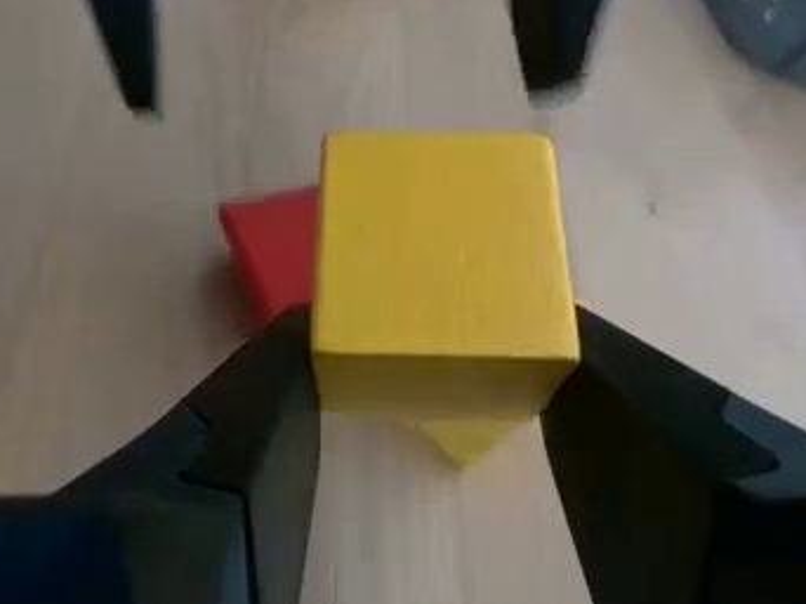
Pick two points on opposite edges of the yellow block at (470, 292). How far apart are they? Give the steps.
Physical size ≈ 2.9 cm
Endpoints: (316, 292), (569, 292)
Apparent size = 569 − 316 = 253 px
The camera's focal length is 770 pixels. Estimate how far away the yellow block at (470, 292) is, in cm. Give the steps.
Depth = focal length × physical size ÷ apparent size = 770 × 2.9 ÷ 253 = 8.8 cm
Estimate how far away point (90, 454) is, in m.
0.142
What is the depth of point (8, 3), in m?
0.207
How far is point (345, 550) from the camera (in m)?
0.147
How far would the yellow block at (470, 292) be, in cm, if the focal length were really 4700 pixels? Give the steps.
Depth = focal length × physical size ÷ apparent size = 4700 × 2.9 ÷ 253 = 53.9 cm
